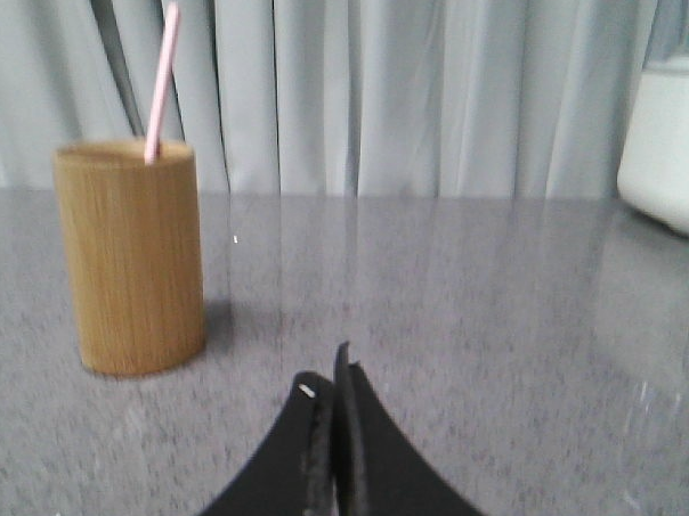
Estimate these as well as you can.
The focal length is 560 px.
gap fingertips the thin salmon-pink chopstick: 31.2 cm
gripper tip distance to the yellow-brown bamboo cylinder: 23.2 cm
